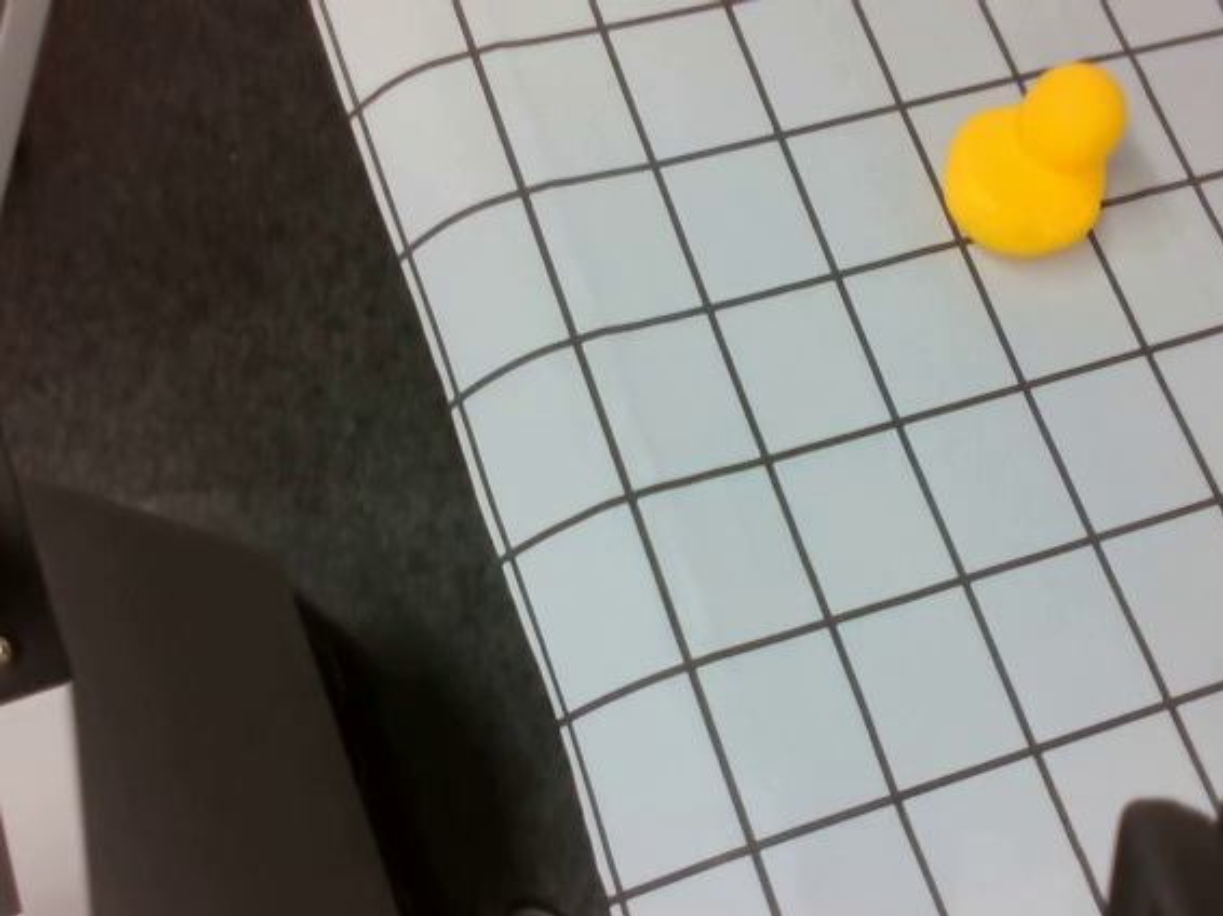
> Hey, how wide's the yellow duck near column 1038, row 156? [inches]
roughly 1.7 in
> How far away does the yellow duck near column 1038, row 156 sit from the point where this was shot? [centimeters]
It's 37.5 cm away.
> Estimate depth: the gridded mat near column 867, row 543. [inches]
It's roughly 14.3 in from the lens.
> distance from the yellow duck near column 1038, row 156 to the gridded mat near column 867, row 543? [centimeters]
Around 12.2 cm.
